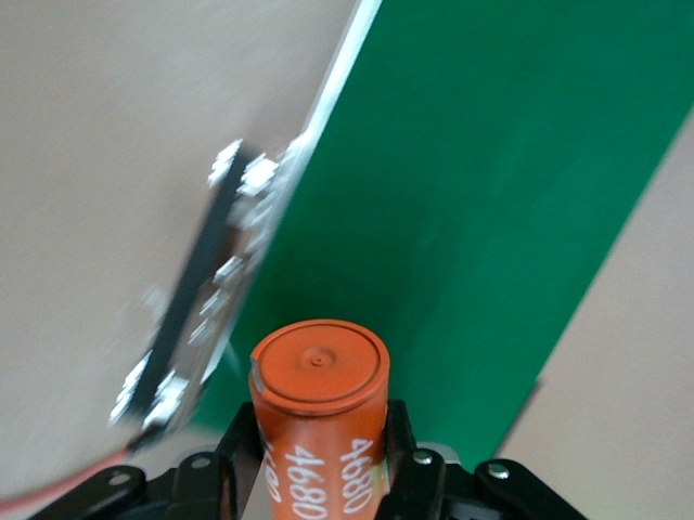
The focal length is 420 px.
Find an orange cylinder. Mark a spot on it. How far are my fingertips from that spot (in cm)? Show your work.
Where the fingertips would meet: pixel (324, 423), depth ≈ 16.4 cm
Orange cylinder: pixel (319, 371), depth ≈ 13.0 cm
Forward = object depth − fingertip depth = 13.0 − 16.4 = -3.4 cm
Right of the fingertips ≈ 0.1 cm
Down from the fingertips ≈ -2.9 cm
Straight-line distance = √(forward² + right² + down²) = √((-3.4)² + 0.1² + (-2.9)²) = 4.5 cm
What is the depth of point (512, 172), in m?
0.175
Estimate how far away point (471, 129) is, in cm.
16.8
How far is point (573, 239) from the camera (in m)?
0.188
